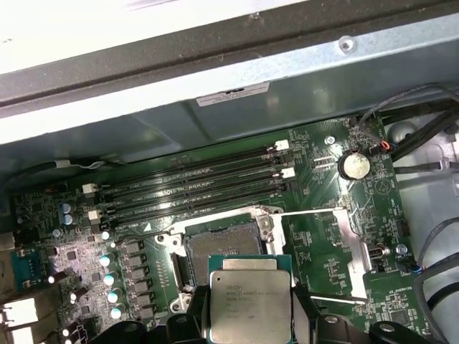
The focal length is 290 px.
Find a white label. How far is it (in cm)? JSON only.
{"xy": [225, 98], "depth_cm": 12.0}
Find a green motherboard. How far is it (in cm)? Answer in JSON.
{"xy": [91, 215], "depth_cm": 20.9}
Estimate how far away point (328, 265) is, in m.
0.22
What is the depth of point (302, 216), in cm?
22.2
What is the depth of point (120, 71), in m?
0.07
